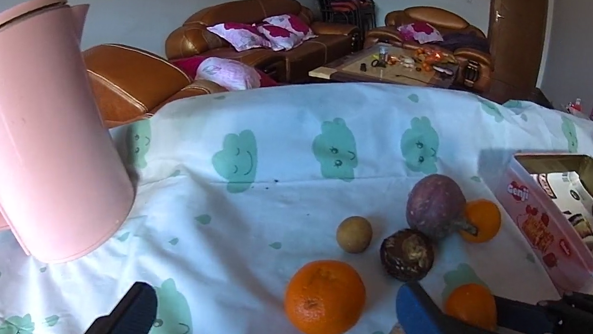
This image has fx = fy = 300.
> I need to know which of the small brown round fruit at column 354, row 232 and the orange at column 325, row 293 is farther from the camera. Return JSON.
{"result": "small brown round fruit"}
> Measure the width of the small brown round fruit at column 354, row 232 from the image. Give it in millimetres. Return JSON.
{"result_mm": 26}
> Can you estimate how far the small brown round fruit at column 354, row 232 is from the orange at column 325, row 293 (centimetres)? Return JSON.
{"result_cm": 6.4}
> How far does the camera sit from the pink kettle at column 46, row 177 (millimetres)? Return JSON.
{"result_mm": 181}
